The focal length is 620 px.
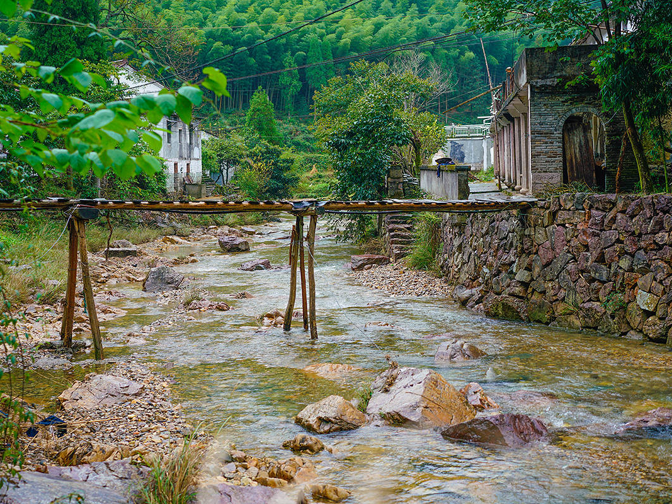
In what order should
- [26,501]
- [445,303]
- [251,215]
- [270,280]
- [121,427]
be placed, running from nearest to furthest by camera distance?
[26,501]
[121,427]
[445,303]
[270,280]
[251,215]

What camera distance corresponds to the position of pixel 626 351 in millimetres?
9569

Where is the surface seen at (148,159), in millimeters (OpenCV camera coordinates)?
(-711, -352, 2343)

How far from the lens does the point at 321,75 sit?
5871cm

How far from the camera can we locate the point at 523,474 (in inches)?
221

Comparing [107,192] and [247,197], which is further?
[247,197]

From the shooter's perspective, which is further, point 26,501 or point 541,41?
point 541,41

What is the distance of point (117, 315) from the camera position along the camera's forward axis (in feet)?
42.5

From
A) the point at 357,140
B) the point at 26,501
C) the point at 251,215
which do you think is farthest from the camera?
the point at 251,215

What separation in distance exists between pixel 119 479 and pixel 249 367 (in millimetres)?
4699

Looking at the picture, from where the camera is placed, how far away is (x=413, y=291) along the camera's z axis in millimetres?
15579

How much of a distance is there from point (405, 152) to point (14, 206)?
737 inches

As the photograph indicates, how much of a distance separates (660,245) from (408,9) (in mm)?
61350

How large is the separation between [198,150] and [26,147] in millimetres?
36329

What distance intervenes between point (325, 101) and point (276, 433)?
27.6 metres

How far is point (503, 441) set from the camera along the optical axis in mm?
6302

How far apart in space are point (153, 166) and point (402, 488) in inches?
160

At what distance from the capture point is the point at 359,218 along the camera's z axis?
22.4m

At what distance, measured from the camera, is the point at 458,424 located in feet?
21.4

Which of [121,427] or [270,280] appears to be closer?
[121,427]

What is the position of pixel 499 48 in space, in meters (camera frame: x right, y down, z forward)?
(17.16, -21.44, 65.58)

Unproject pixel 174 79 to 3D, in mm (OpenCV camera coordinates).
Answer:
(-720, -769, 2755)

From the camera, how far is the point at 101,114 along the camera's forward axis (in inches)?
86.7
